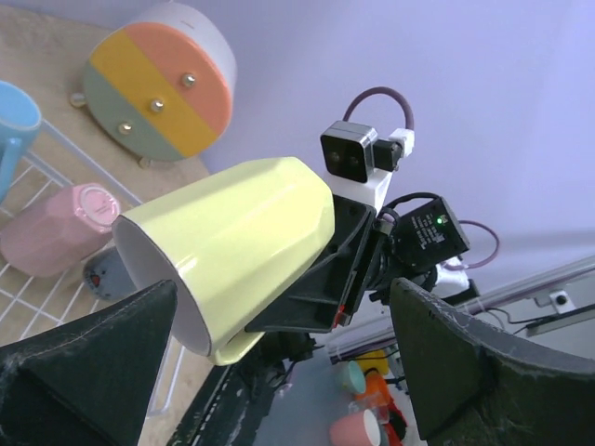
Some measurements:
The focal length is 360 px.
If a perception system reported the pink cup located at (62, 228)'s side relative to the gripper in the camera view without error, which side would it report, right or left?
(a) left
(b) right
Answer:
a
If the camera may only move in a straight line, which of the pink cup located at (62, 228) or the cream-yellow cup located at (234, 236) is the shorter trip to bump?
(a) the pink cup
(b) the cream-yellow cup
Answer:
b
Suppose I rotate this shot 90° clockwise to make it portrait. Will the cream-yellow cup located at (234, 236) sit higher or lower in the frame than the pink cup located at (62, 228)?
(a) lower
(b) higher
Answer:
a
